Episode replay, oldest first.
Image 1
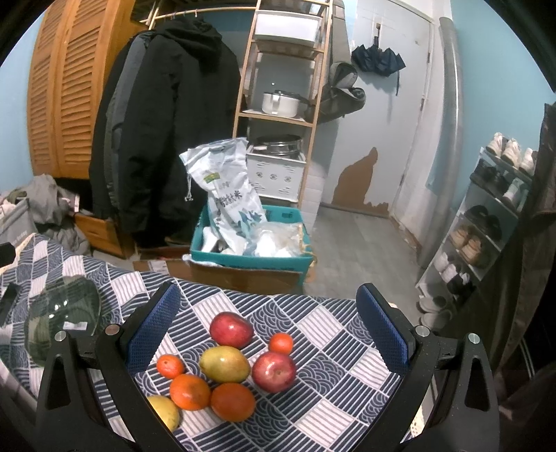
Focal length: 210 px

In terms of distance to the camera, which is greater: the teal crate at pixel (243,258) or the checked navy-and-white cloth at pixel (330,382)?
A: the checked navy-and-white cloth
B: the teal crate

B

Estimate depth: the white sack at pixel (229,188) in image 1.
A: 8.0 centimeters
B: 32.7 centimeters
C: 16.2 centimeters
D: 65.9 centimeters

D

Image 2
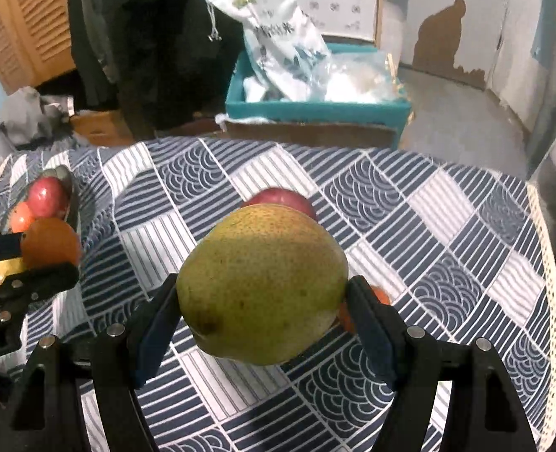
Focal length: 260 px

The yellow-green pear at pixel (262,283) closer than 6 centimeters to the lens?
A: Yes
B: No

B

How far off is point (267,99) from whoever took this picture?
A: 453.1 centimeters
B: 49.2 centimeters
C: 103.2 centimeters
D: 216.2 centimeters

B

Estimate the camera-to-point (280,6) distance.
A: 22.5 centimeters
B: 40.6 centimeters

B

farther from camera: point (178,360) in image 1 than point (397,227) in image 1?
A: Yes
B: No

B

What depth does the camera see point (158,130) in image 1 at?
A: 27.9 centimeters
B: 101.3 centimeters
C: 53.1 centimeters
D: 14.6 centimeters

C

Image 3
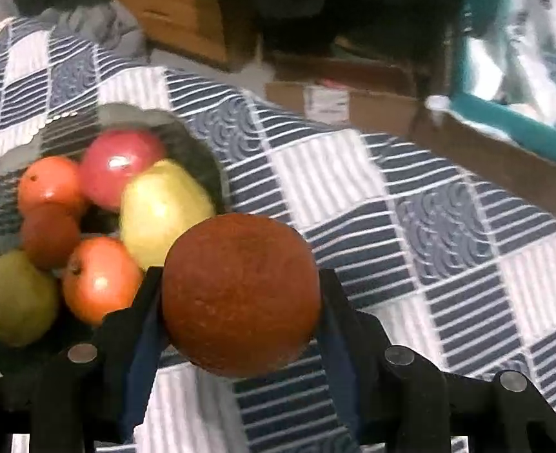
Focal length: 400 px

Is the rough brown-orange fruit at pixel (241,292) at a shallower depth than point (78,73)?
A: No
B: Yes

B

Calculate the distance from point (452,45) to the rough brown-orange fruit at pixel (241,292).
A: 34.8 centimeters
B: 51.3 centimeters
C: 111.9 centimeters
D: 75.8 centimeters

B

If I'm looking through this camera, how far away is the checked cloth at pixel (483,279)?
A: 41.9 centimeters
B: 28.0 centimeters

B

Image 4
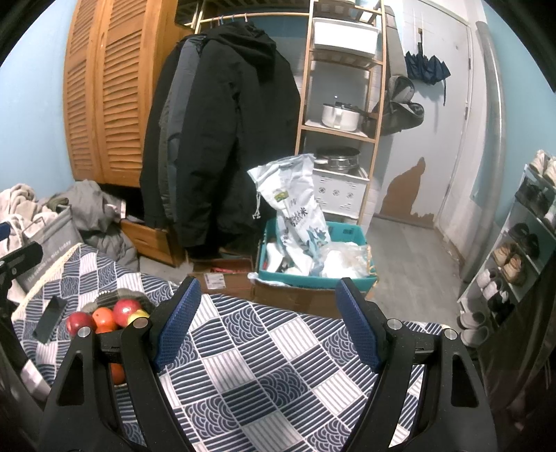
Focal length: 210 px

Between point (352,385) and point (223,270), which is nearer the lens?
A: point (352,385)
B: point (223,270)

A

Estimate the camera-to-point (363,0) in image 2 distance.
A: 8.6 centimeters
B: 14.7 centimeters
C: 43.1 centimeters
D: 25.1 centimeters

C

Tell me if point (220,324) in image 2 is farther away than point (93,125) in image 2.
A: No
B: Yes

A

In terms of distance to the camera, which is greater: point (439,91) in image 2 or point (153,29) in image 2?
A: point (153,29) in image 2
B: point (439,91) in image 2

B

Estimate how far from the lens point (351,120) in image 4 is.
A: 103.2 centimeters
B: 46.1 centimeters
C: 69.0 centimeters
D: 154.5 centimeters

C

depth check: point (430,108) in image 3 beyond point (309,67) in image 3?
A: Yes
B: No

B

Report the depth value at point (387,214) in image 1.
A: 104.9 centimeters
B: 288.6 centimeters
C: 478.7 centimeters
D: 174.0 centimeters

D

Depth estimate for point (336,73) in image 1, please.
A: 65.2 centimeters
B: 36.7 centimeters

A

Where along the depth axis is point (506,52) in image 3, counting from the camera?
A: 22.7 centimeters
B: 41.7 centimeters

B

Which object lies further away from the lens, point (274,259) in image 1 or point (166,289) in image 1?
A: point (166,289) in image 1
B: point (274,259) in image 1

B

